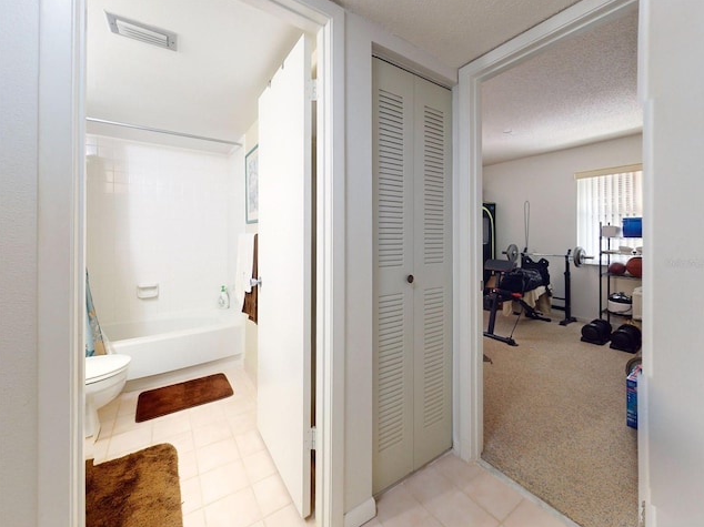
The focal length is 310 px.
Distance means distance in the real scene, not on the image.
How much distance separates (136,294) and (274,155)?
2.35m

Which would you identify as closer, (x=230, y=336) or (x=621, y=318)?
(x=230, y=336)

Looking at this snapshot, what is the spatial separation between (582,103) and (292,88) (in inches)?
108

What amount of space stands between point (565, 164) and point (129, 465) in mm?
5448

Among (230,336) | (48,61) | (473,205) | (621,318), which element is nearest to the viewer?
(48,61)

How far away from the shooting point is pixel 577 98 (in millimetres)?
2610

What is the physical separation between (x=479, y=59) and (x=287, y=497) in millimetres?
2393

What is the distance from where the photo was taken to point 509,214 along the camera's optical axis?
4.94m

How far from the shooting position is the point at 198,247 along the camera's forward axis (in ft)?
10.8

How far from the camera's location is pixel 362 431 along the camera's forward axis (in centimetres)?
134

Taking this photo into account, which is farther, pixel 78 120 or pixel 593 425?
pixel 593 425

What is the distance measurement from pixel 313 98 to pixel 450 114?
2.70ft

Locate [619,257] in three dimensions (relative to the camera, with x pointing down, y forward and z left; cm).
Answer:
(-7, 390, -340)

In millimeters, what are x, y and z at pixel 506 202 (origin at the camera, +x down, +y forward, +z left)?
(-986, 4933, -2494)

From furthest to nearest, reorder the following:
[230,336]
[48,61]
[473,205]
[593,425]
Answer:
[230,336] → [593,425] → [473,205] → [48,61]

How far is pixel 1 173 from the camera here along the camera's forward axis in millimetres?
730

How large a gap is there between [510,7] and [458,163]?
0.67m

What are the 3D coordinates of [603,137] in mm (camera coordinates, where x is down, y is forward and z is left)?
(-1512, 3653, -3001)

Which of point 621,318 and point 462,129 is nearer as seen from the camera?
point 462,129

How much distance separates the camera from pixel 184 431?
1.96 m

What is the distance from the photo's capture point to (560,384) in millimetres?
2503

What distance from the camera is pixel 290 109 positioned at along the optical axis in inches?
55.8

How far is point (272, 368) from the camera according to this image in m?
1.67
